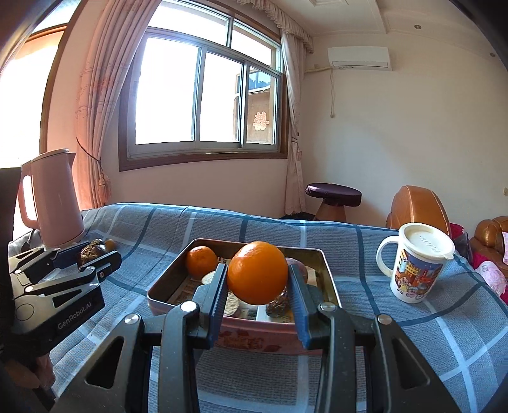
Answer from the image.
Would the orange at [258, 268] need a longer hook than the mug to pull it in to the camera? no
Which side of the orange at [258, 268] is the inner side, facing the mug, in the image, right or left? right
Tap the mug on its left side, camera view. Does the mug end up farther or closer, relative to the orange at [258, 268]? farther
